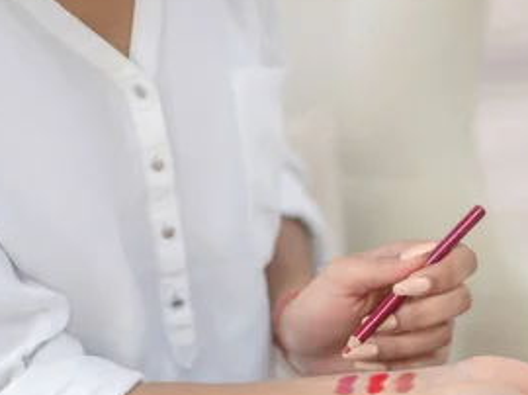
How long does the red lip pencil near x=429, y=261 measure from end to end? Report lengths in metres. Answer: 0.120 metres
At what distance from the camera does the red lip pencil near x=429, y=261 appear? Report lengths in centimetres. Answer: 122.4 centimetres
